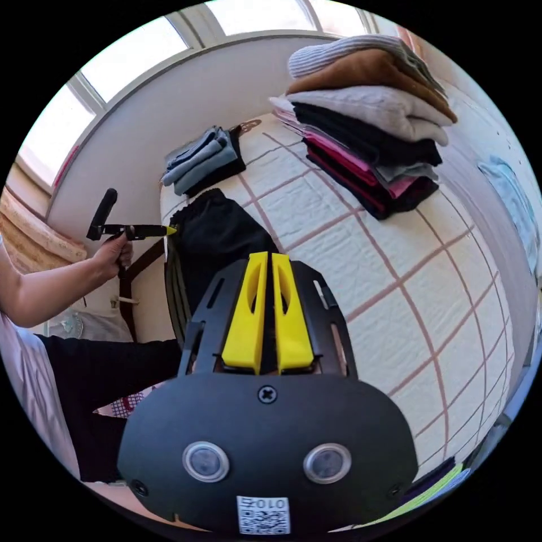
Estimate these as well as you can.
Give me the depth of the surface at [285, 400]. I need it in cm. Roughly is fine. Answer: I'd say 4 centimeters.
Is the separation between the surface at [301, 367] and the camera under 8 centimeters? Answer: yes
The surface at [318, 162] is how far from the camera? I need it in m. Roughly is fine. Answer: Around 0.27 meters.
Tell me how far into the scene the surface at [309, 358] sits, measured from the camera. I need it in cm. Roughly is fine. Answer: Its depth is about 6 centimeters.
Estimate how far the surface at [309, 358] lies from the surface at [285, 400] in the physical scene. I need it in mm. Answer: Roughly 23 millimeters in a straight line.
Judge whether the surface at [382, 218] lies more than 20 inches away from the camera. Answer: no
